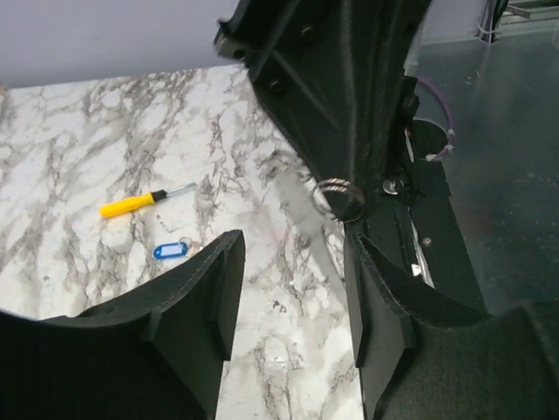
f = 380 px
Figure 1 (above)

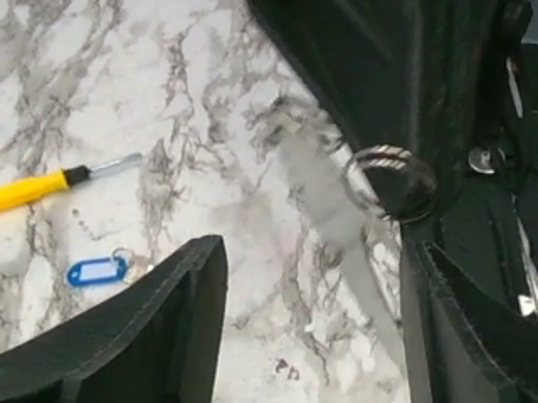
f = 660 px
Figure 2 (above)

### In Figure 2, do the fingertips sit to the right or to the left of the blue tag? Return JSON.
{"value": "right"}

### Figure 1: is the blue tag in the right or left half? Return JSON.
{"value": "left"}

